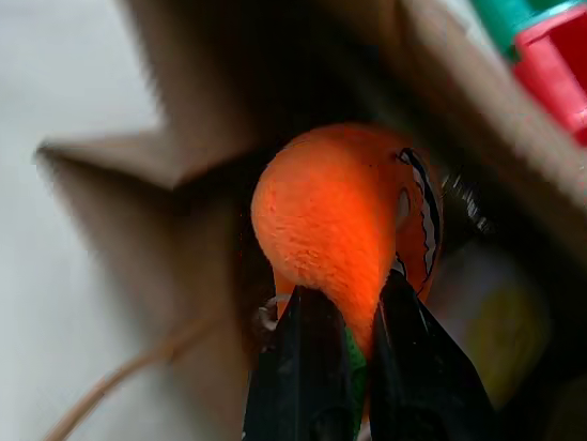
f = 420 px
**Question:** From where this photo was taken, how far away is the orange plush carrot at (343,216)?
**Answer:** 2.8 inches.

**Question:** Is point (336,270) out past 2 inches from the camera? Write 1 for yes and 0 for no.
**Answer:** 1

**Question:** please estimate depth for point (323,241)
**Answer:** 2.8 inches.

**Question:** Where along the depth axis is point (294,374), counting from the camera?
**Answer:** 2.4 inches.

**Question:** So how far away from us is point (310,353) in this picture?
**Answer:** 2.5 inches.

